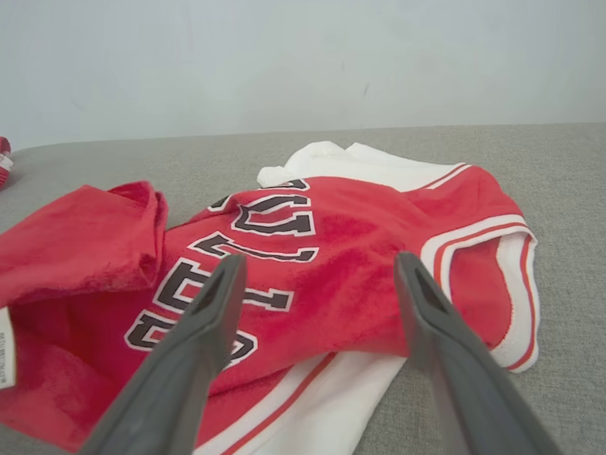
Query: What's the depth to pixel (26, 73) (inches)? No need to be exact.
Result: around 28 in
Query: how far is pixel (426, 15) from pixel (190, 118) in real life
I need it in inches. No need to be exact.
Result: around 17 in
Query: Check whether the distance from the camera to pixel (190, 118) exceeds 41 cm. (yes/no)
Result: yes
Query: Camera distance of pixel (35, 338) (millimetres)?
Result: around 161 mm
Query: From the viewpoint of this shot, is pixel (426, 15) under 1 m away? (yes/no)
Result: yes
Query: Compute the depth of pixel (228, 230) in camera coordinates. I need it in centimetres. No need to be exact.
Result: around 20 cm
